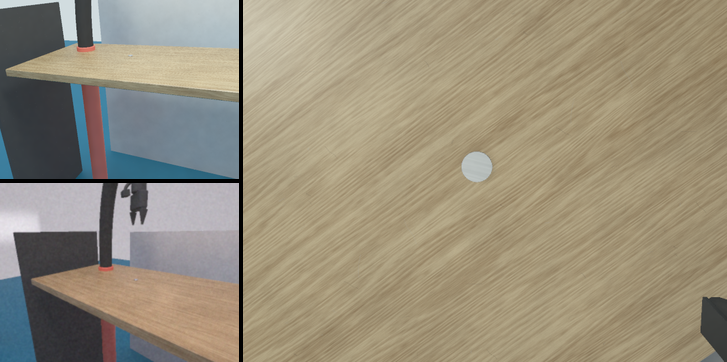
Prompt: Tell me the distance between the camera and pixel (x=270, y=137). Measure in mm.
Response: Estimated at 348 mm.

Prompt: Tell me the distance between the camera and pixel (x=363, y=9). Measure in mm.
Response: Estimated at 336 mm.

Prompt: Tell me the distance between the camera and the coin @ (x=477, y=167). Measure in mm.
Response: Estimated at 348 mm.

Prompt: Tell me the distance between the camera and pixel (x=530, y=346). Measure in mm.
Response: Estimated at 370 mm.

